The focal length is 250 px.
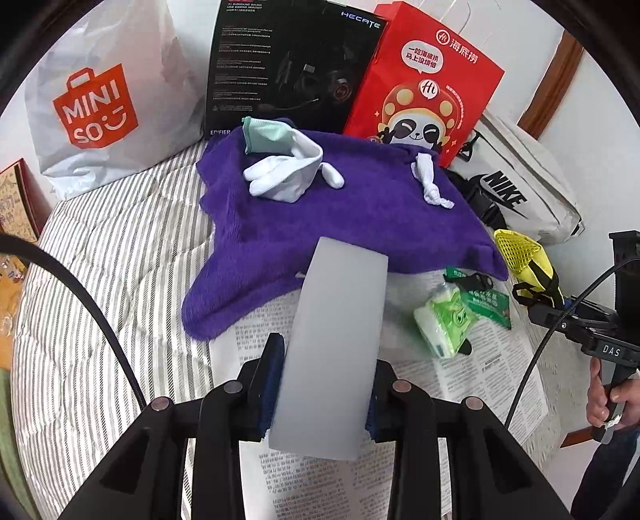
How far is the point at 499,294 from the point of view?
0.890ft

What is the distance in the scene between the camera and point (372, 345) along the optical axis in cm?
8.3

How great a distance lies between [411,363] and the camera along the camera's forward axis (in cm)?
19.3

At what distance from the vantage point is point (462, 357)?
8.23 inches

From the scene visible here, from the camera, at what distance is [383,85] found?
26.3cm

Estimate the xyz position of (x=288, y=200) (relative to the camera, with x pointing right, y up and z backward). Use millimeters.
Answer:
(-29, 81, -249)

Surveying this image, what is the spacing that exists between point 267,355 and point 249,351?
0.286 feet

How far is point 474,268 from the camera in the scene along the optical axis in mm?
284

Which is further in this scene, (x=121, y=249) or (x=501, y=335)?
(x=501, y=335)

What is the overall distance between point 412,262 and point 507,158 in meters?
0.350

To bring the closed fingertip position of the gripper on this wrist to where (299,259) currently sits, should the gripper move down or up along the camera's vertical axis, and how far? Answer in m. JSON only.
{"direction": "up", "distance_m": 0.048}

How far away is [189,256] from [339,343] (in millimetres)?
171

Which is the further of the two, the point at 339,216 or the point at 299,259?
the point at 339,216

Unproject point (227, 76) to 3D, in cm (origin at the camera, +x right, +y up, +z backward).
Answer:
(-11.2, 25.3, -21.6)

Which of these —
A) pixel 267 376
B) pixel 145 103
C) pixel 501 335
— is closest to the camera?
pixel 267 376

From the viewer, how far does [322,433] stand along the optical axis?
0.227 ft

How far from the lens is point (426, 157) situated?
323 mm

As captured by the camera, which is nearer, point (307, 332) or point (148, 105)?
point (307, 332)

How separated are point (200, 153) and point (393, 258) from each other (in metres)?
0.281

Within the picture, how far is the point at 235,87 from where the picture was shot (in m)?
0.233

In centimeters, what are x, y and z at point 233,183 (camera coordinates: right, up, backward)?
(-7.6, 8.6, -20.5)

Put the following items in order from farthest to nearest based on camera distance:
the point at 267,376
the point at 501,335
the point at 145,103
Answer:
1. the point at 501,335
2. the point at 145,103
3. the point at 267,376

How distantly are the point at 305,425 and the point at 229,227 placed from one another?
0.150 m

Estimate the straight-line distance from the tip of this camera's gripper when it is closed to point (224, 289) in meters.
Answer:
0.076

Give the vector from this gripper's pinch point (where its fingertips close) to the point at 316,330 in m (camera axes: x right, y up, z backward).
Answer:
(0.000, 0.017, 0.047)

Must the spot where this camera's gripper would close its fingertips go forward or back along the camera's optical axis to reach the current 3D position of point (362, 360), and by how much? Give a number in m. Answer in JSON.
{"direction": "back", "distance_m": 0.050}

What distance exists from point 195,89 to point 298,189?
0.684ft
